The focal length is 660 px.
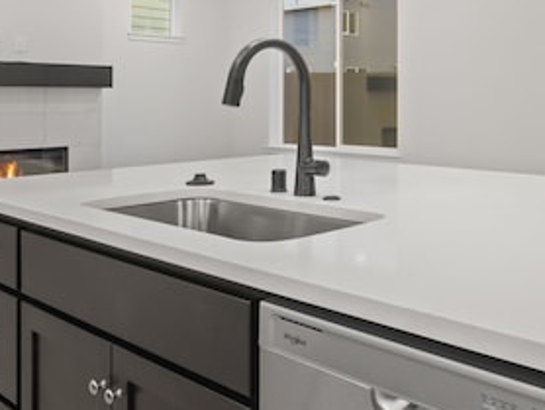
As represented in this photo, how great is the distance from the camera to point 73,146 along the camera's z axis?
5.79 metres

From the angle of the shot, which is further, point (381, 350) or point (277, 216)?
point (277, 216)

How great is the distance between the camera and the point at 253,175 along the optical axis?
2130 mm

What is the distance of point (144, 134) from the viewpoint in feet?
21.8

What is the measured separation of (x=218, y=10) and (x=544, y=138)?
3914mm

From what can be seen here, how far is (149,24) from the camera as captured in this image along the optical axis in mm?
6668

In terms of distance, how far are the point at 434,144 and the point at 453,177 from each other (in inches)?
135

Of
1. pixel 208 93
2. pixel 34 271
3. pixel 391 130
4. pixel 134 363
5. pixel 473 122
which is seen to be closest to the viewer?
pixel 134 363

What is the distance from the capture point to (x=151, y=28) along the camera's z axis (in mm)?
6687

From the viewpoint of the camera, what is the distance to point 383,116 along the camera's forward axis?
231 inches

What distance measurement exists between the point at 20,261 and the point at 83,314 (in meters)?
0.31

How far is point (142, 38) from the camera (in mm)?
6460

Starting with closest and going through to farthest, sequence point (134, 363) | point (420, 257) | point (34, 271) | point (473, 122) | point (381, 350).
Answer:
point (381, 350) < point (420, 257) < point (134, 363) < point (34, 271) < point (473, 122)

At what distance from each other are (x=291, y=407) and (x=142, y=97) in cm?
588

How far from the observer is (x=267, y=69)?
6804 millimetres

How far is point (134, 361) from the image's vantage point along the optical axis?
1.29m

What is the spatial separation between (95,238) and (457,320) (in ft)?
2.70

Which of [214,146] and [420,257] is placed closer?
[420,257]

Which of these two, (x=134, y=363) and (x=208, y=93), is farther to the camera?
(x=208, y=93)

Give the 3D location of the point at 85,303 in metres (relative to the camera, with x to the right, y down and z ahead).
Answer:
(-0.36, 0.18, 1.42)

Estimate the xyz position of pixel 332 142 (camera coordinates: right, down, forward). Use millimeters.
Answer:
(591, -616, 6356)

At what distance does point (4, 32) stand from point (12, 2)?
24 cm

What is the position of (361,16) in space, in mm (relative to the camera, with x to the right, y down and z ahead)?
(833, -1766, 5943)
